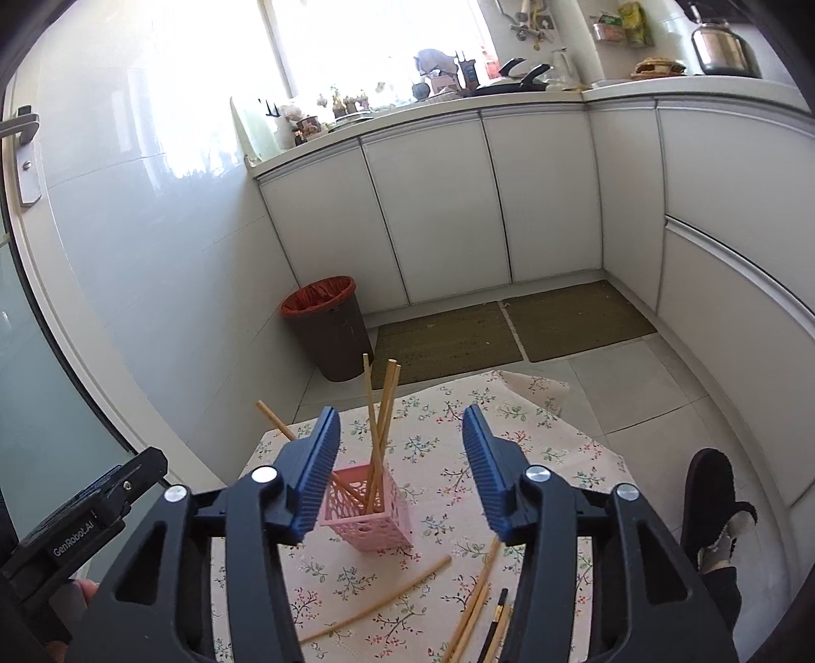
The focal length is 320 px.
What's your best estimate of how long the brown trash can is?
360mm.

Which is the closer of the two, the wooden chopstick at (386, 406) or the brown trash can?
The wooden chopstick is closer to the camera.

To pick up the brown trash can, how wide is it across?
Something like 219mm.

